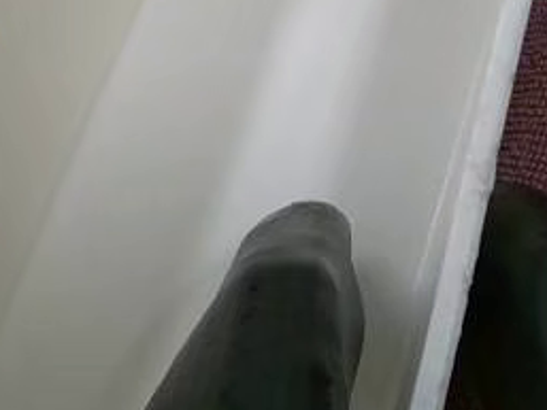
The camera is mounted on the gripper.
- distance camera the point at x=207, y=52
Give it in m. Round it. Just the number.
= 0.14
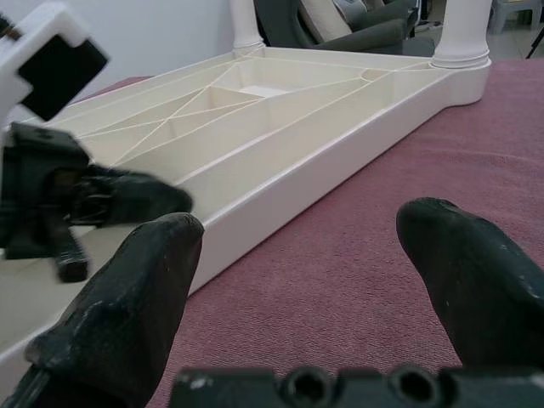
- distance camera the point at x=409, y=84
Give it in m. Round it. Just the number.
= 0.33
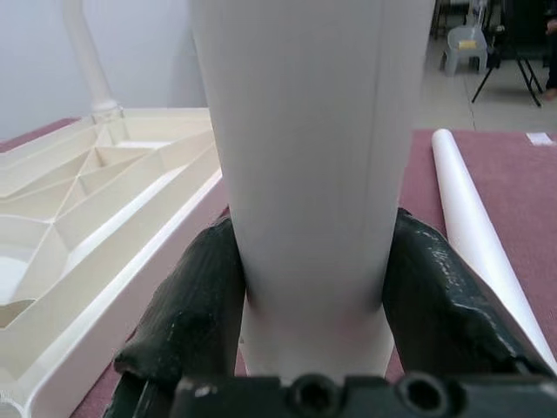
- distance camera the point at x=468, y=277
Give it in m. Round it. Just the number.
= 0.06
